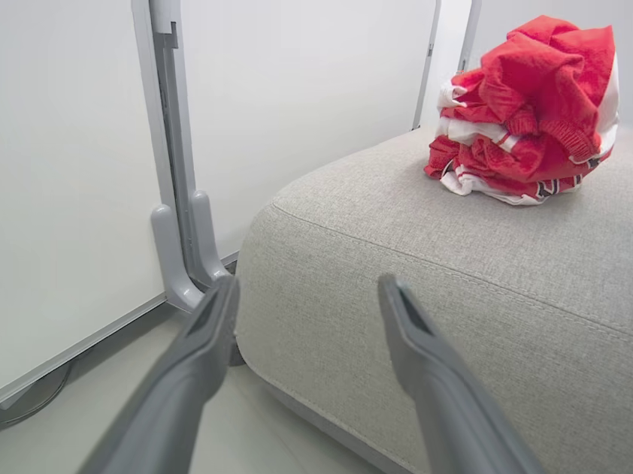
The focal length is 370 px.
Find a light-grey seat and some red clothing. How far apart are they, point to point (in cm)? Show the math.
Light-grey seat: at (516, 315), depth ≈ 27.1 cm
Red clothing: at (525, 112), depth ≈ 30.8 cm
Gap in the image plane ≈ 16.9 cm
Depth gap = 30.8 - 27.1 = 3.7 cm
Distance = sqrt(gap in the image plane^2 + depth gap^2) = sqrt(16.9^2 + 3.7^2) = 17.3 cm
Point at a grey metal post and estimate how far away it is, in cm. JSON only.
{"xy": [176, 188], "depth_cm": 62.8}
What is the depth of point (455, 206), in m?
0.349
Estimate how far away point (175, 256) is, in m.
0.656
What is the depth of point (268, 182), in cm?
81.7
